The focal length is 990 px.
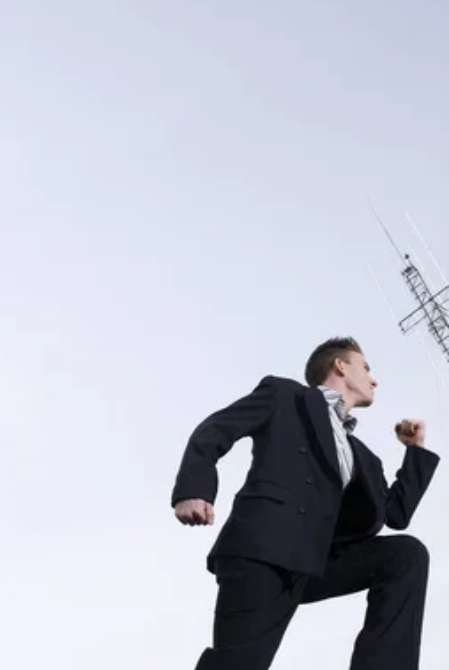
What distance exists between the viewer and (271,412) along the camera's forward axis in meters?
3.42

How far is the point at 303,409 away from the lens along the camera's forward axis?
3.49 meters

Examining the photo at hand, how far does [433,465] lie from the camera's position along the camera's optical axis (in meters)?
3.72

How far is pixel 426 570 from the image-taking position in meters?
3.38

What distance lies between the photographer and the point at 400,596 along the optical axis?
3.27 m

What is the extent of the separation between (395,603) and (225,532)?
2.03ft

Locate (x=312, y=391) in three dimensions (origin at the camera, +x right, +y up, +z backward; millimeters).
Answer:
(312, -204, -3548)

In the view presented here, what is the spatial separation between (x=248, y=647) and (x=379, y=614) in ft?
1.89

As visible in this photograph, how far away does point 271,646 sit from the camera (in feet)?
9.71

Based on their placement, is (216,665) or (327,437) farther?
(327,437)

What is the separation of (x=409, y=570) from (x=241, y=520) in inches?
24.6

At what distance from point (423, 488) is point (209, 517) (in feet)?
3.30

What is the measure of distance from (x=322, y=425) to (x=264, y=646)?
83 centimetres

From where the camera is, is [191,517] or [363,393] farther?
[363,393]

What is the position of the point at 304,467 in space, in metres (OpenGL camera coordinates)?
(0.27, -0.45, -3.33)

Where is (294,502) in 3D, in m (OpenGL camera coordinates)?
(0.23, -0.55, -3.20)

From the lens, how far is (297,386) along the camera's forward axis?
11.7 feet

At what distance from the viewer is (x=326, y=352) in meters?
3.86

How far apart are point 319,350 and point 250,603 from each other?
4.04 feet

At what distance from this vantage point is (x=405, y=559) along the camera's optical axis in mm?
3344
